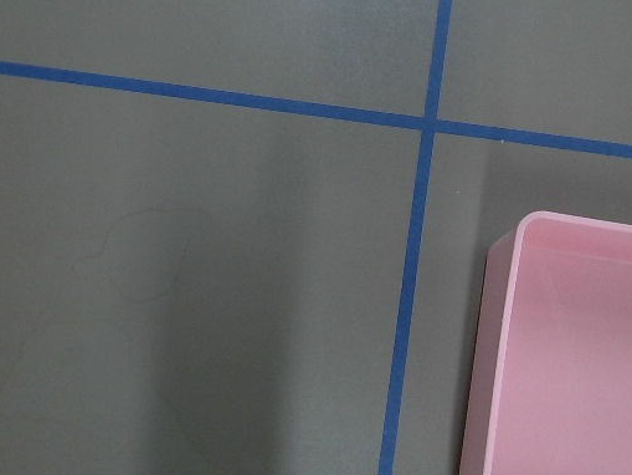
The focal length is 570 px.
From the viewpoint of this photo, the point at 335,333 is 42.4 cm away.
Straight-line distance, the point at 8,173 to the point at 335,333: 27.7 cm.
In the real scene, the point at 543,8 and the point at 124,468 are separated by 46.5 cm, point to point.
